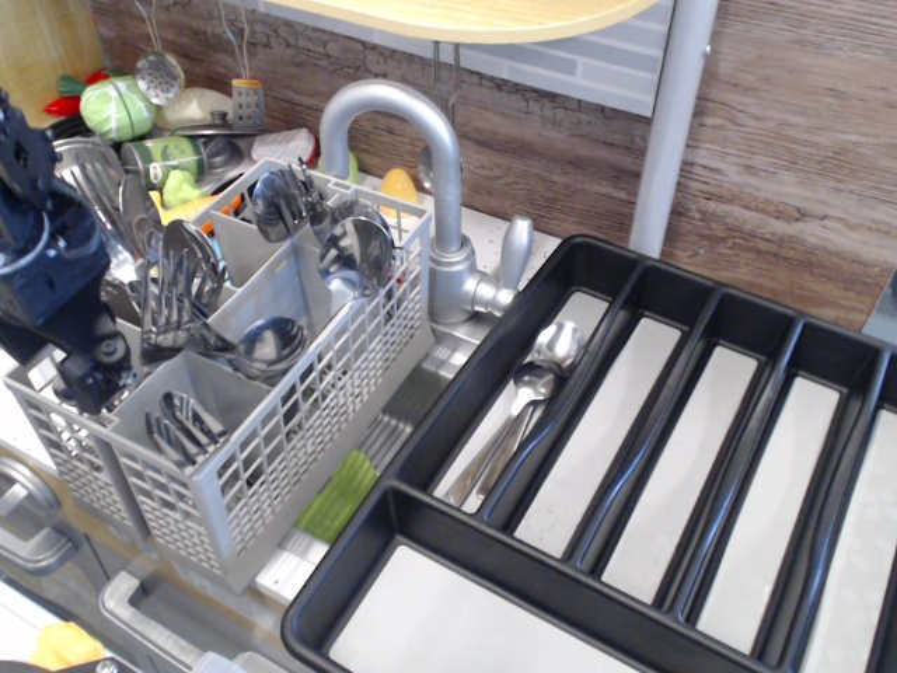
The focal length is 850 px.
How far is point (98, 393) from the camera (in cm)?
40.7
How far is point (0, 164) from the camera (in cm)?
29.1
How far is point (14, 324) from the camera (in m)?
0.367
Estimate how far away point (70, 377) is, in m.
0.376
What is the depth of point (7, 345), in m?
0.410
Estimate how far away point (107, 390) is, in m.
0.412
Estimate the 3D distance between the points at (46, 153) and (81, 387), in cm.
10.5
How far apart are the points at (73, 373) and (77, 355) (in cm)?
0.8
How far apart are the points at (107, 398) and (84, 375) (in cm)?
4.5
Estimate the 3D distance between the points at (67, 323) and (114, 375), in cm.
2.9
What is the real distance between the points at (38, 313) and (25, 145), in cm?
8.0
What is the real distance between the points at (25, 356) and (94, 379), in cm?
6.9
